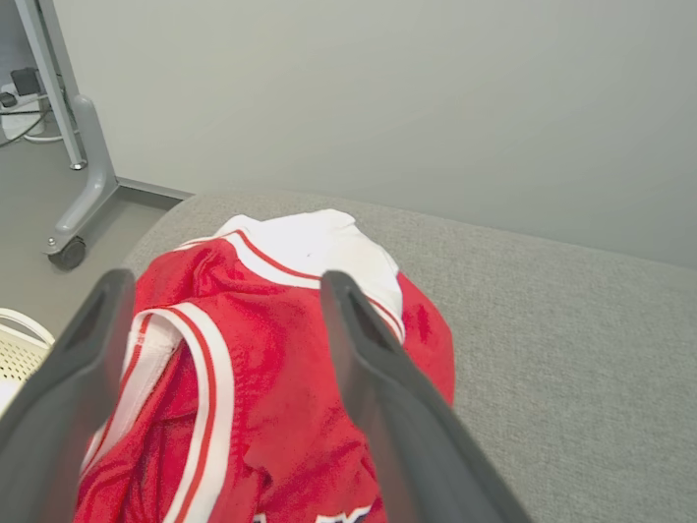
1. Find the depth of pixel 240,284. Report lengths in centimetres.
22.8 cm.
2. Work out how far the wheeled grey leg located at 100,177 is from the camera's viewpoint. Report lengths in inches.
34.1 in.
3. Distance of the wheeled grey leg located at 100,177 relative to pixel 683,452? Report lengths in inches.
35.9 in.
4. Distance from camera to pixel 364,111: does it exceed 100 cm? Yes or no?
No.
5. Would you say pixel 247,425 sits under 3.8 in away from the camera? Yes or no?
No.
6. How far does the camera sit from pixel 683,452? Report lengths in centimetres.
30.5 cm.
